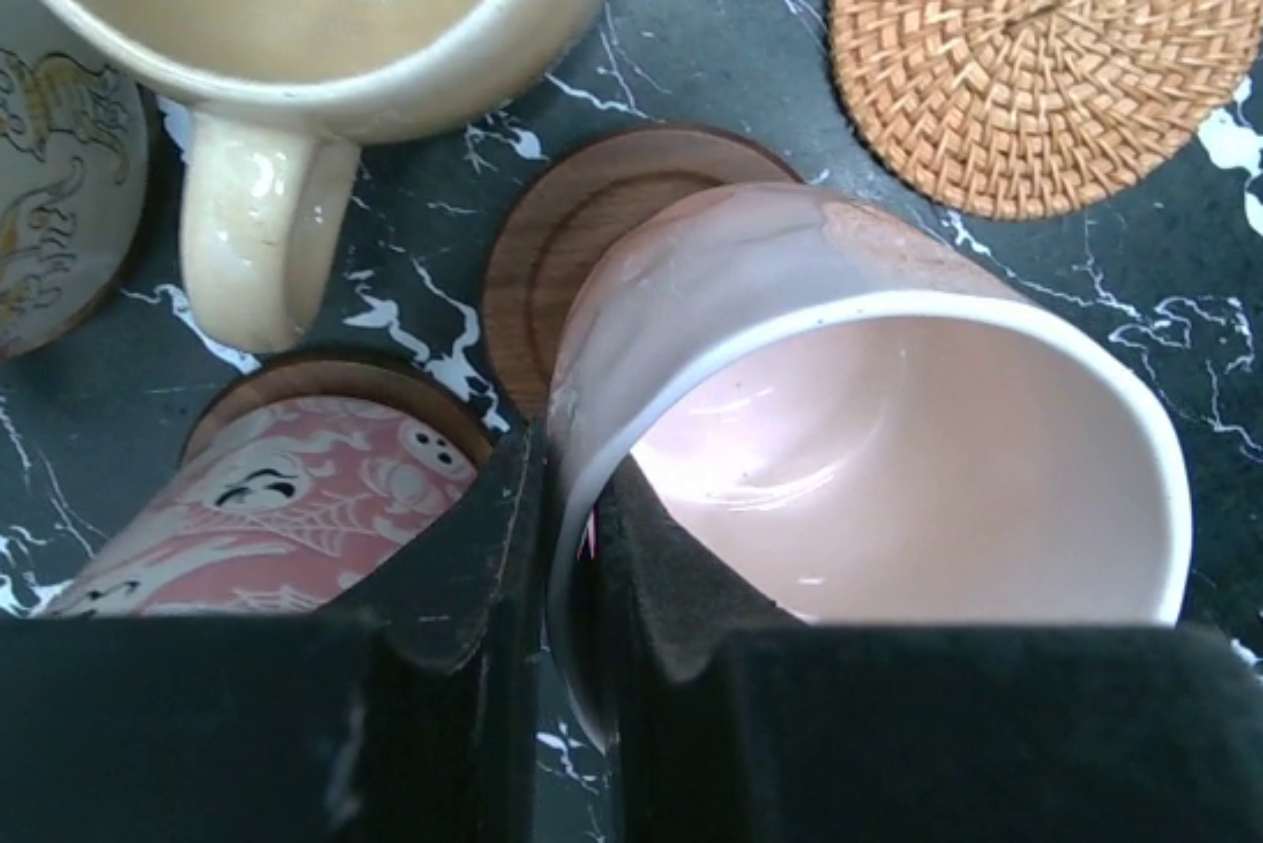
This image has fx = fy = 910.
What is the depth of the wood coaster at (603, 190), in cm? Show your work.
Actual size ≈ 7.5 cm
Edges: (487, 342), (720, 131)
Size in pixels = √((720 − 487)² + (342 − 131)²) = 314 px
Distance = focal length × actual size / size in pixels = 910 × 7.5 / 314 = 21.7 cm
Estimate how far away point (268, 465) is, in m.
0.181
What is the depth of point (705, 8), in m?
0.207
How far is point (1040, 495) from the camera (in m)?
0.148
